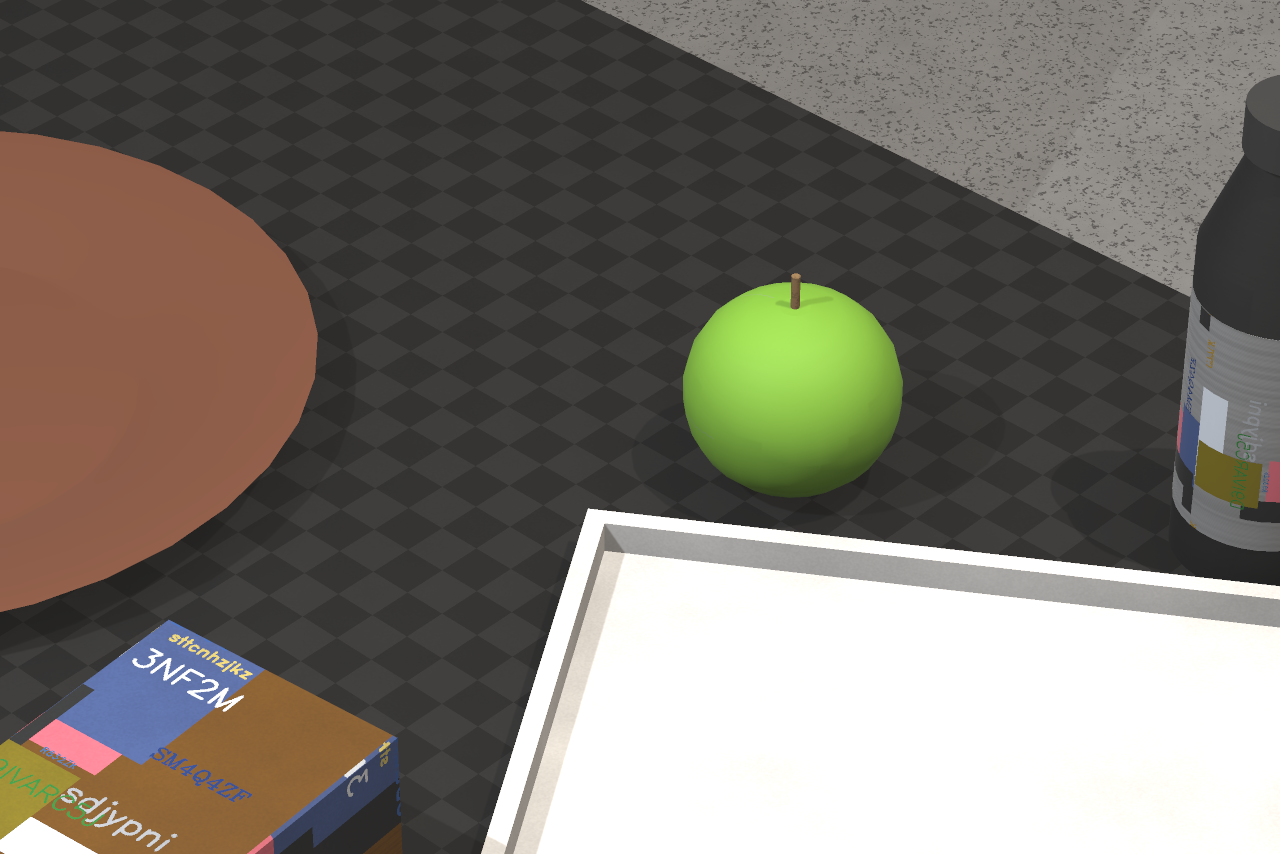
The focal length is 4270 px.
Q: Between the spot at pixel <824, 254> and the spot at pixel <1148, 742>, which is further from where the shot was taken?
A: That would be the spot at pixel <824, 254>.
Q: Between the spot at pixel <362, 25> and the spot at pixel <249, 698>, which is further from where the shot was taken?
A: That would be the spot at pixel <362, 25>.
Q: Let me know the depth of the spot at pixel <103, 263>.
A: That's 1.260 meters.
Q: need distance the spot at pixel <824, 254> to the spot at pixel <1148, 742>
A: My estimate is 0.238 meters.
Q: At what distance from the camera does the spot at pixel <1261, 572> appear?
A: About 1.144 meters.
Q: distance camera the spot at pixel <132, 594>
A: I'd say 1.148 meters.
